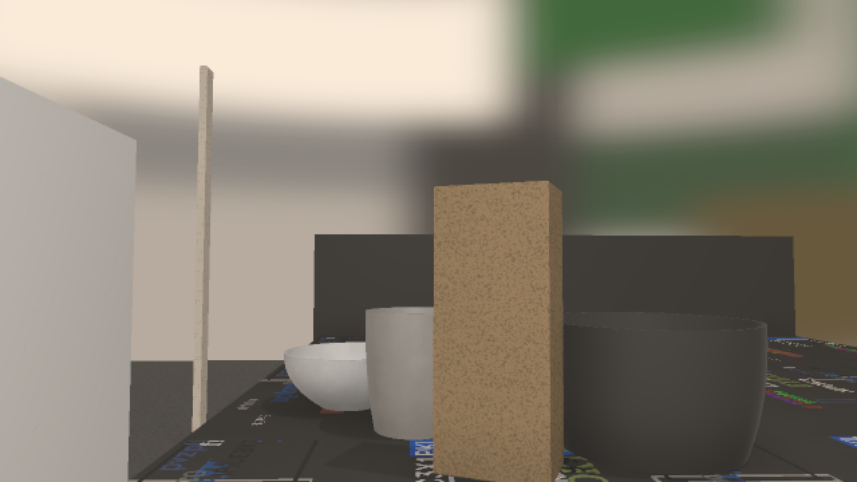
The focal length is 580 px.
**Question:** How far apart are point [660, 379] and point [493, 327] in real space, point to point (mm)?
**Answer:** 98

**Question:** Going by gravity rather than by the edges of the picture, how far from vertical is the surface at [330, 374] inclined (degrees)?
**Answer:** 14

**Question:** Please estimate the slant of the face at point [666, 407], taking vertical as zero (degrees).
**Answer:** 8

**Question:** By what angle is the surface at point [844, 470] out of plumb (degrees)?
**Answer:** 90

